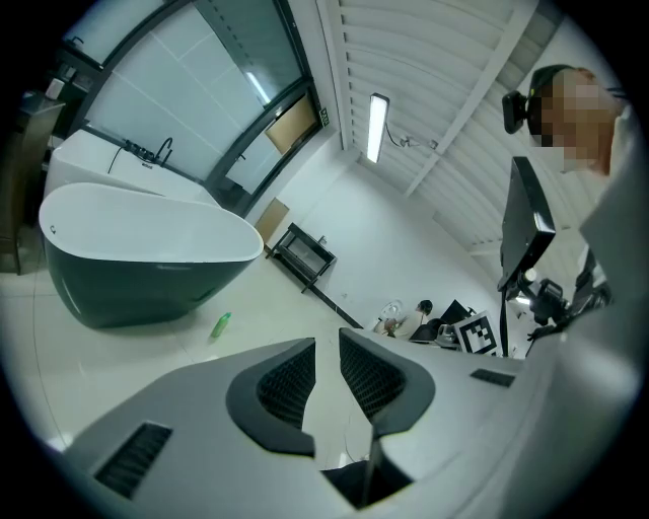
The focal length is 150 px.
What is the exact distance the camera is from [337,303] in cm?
289.1

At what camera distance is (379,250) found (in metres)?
2.76

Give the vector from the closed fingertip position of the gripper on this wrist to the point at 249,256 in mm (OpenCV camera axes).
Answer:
(-445, -59, 732)

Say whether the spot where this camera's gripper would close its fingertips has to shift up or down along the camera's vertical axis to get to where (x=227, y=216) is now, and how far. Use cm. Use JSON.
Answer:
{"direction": "up", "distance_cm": 38.5}

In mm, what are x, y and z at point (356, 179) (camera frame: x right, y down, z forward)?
(625, -1554, 2832)

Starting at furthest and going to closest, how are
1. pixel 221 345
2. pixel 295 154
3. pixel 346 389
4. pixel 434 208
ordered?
pixel 434 208 → pixel 295 154 → pixel 346 389 → pixel 221 345

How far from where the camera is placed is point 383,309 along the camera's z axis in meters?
2.60

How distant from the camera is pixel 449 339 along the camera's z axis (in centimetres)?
19.1

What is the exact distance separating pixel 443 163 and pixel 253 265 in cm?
308.8

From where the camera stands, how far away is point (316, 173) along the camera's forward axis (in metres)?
2.69

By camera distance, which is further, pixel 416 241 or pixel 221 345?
pixel 416 241

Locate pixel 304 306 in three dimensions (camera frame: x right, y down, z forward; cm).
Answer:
(-30.2, 72.8, 221.3)

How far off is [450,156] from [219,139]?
9.112 ft

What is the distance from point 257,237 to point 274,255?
6.445 ft

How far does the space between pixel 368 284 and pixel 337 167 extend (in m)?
2.35

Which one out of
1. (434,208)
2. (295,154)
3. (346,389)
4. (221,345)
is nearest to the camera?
(221,345)

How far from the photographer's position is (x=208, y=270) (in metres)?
0.60

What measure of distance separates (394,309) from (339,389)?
6.141 ft

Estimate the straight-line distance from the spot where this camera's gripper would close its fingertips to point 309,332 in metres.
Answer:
1.83

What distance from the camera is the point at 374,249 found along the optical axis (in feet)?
9.09

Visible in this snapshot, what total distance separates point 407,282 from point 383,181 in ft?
6.56

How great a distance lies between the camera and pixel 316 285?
116.38 inches

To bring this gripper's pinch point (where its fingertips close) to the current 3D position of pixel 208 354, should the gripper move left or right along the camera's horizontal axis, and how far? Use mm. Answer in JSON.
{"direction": "left", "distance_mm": 704}

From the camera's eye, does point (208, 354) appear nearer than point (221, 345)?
Yes

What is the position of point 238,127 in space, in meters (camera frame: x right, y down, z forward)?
(-0.999, -1.519, 1.317)

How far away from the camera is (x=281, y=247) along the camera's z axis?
2.73 meters

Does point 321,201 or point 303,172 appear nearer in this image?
point 303,172
